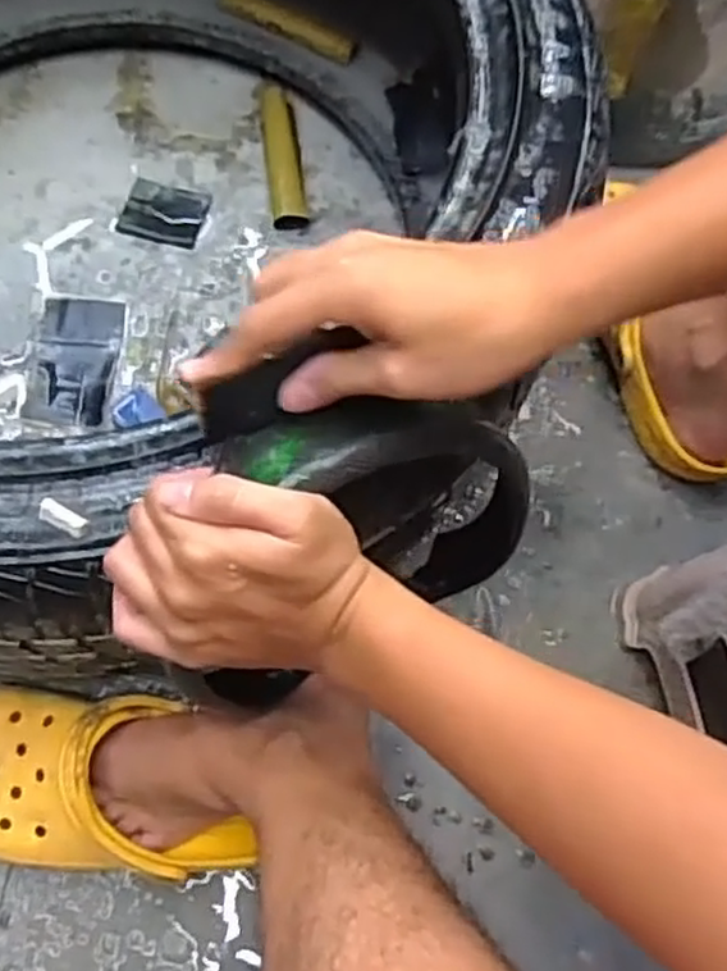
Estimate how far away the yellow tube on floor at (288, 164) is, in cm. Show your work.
Endpoints: (271, 83), (292, 230)
True span ~ 13.4 cm
Span in pixels = sqrt((292 - 271)**2 + (230 - 83)**2) = 148 px
Focal length ~ 880 px
Depth = focal length * true span / span in pixels = 880 * 13.4 / 148 = 79.7 cm
